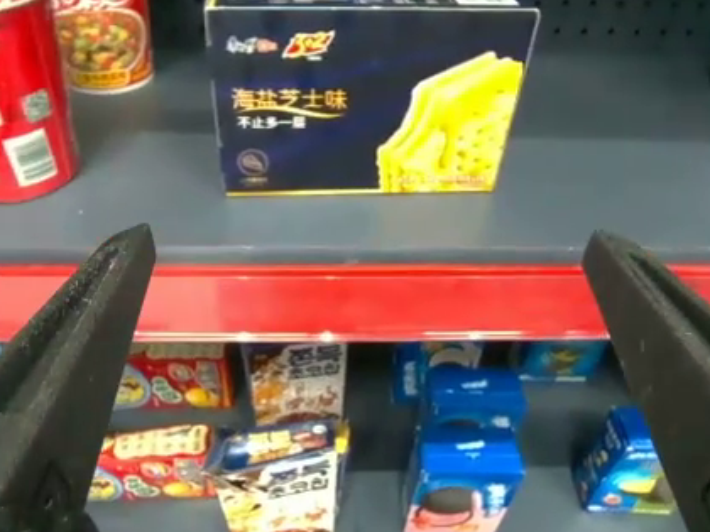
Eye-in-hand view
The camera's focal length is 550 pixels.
Ranking the point at (x=455, y=227) and the point at (x=27, y=455) by distance from the camera, which comes out farther?
=> the point at (x=455, y=227)
how about the point at (x=352, y=120), is it farther than 600 millimetres from the camera
=> nope
Distance from camera to the point at (x=137, y=445) minus distance to the point at (x=19, y=250): what is it? Roughly is fine. Say it as you would aloud.
=> two hundred sixty-six millimetres
